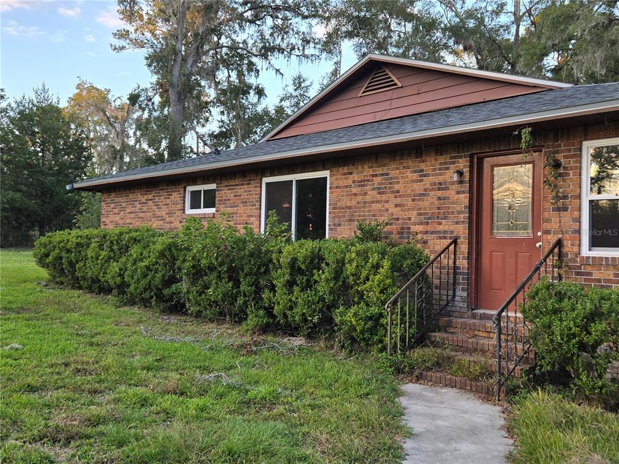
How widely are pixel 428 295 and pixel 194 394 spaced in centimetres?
319

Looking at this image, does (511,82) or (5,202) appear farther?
(5,202)

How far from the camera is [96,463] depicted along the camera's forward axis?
2734mm

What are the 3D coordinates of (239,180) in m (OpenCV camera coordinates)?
(-1.40, -1.02, 9.01)

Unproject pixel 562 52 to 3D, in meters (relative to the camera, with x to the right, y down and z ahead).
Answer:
(9.62, -6.84, 17.09)

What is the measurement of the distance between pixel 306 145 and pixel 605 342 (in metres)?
5.27

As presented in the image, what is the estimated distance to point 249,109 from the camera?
2634cm

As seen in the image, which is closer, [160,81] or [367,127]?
[367,127]

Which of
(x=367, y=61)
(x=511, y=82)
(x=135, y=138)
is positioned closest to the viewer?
(x=511, y=82)

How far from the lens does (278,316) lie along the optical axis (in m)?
6.25

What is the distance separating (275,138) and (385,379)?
792 centimetres

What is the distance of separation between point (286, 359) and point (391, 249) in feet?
6.03

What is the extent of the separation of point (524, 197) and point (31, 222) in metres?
33.3

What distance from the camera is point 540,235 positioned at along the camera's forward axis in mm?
5543

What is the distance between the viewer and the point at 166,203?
34.3ft

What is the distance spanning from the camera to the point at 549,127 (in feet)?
17.8

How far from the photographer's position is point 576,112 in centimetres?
483

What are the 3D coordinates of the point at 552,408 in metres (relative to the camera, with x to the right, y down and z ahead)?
(1.85, 1.35, 3.42)

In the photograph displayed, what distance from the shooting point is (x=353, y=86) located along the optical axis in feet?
32.8

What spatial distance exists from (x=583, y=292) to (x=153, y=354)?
14.7ft

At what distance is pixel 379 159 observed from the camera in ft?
23.2

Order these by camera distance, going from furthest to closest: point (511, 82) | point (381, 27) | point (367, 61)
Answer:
point (381, 27) > point (367, 61) > point (511, 82)

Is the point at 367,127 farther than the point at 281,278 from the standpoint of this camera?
Yes
